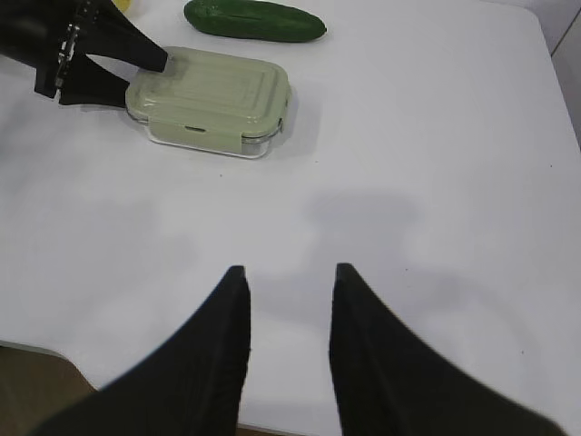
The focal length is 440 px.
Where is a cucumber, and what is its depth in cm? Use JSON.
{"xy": [255, 20], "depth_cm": 53.8}
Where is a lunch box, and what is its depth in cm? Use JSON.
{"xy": [213, 101], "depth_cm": 41.7}
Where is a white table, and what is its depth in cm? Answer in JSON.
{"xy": [427, 163], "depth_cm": 46.0}
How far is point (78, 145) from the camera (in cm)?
44.4
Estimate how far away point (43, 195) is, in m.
0.407
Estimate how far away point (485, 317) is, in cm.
36.5
